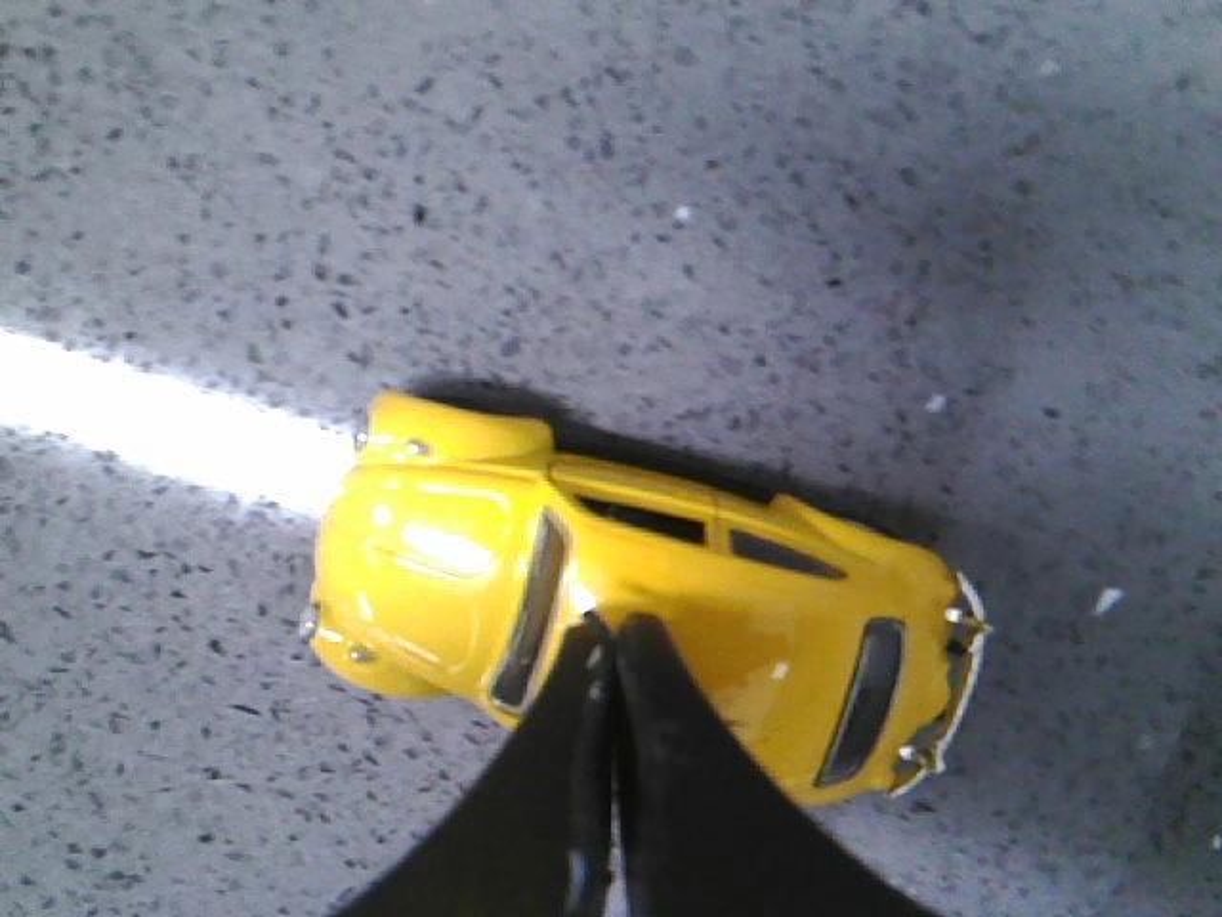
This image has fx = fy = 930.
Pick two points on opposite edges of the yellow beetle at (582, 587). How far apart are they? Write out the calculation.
True size: about 10.8 cm
Edges: (324, 520), (970, 689)
Size in pixels = sqrt((970 - 324)^2 + (689 - 520)^2) = 668 px
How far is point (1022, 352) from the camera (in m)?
0.163
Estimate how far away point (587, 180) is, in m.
0.159
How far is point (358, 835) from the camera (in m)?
0.170
